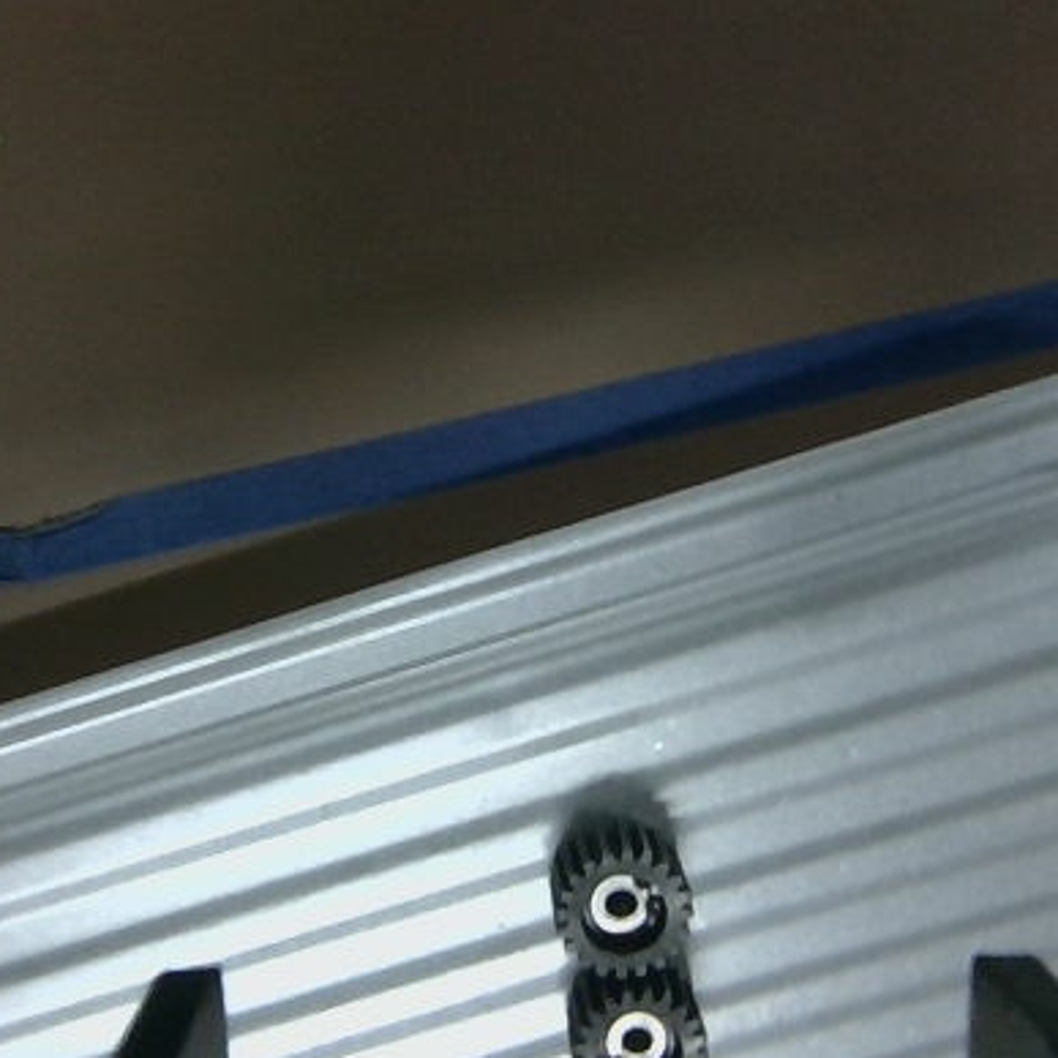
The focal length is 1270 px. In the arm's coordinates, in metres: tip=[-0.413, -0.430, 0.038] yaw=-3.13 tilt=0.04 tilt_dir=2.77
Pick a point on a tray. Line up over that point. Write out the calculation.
Tray: at (1037, 707)
Where the gripper would land: (563, 880)
Offset right in the picture ≈ 0.076 m
Offset up in the picture ≈ 0.024 m
Picture right, in the arm's axes = (cos(yaw), sin(yaw)) = (cos(-3.13), sin(-3.13)) = (-1.000, -0.012)
Picture up, in the arm's axes = (-sin(yaw), cos(yaw)) = (0.012, -1.000)
Move = offset right * picture right + offset up * picture up = 0.076 * (-1.000, -0.012) + 0.024 * (0.012, -1.000) = (-0.076, -0.025) m
Goal = tip + move = (-0.413, -0.430) + (-0.076, -0.025) = (-0.489, -0.455) m
Distance to move = sqrt((-0.076)^2 + (-0.025)^2) = 0.080 m
Already lined up (within 0.02 m)? 0.080 >= 0.02, so no
